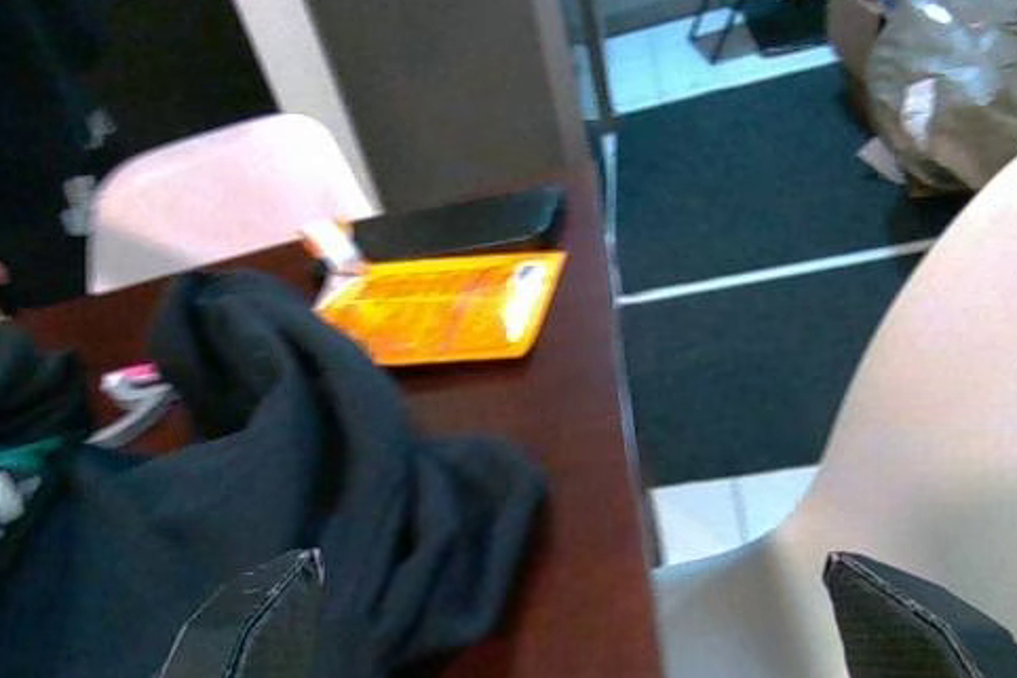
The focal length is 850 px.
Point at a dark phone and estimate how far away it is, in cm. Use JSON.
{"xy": [465, 222], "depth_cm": 58.0}
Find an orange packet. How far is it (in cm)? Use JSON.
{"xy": [442, 305], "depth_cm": 49.3}
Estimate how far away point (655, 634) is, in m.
0.275
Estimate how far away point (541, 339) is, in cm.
44.4
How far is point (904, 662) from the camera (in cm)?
9.2
